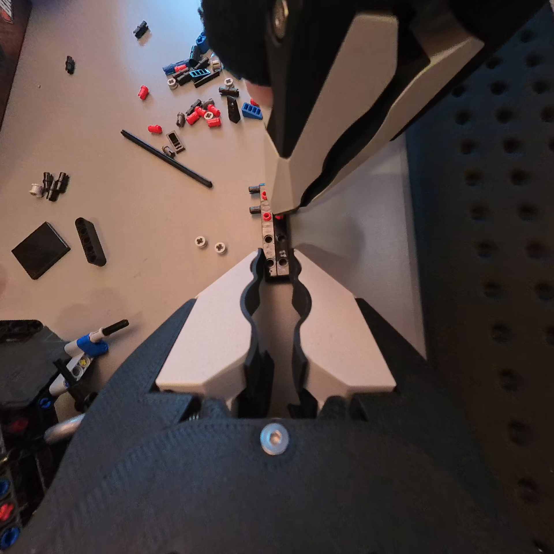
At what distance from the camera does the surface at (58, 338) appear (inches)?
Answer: About 5.5 in.
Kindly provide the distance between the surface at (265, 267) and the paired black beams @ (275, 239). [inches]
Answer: About 0.8 in.
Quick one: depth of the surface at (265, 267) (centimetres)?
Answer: About 14.9 cm.
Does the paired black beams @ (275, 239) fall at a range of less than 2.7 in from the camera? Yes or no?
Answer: No.
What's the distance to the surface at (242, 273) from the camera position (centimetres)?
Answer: About 11.0 cm.
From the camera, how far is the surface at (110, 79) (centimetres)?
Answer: About 21.1 cm.
